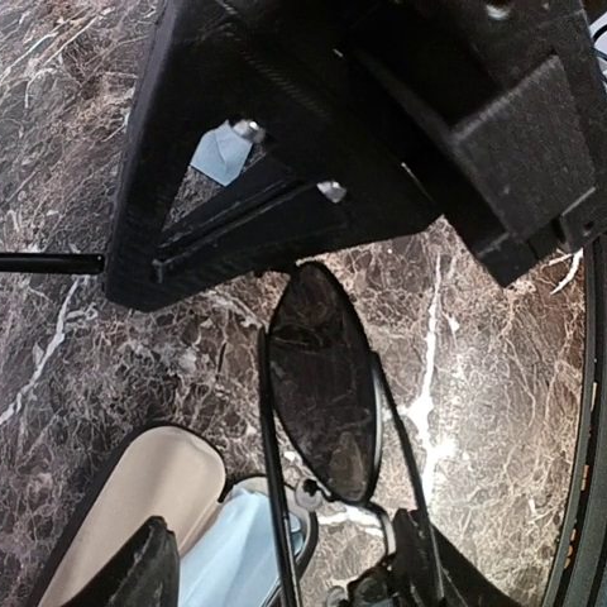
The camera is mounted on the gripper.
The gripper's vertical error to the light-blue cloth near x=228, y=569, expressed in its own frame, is 11 cm down.
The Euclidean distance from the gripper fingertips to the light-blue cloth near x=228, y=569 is 12 cm.
